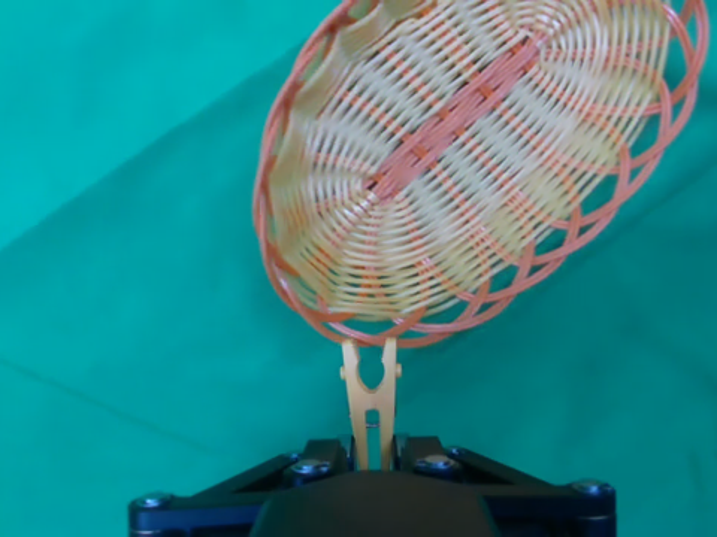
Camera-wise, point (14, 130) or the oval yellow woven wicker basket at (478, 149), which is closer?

Point (14, 130)

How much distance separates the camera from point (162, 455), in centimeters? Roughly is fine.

31 centimeters

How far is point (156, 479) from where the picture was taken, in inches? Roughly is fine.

12 inches

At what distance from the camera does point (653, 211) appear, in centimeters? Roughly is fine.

35 centimeters

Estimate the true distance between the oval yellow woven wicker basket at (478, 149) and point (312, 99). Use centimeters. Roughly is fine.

8 centimeters

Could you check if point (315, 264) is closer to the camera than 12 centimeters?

No

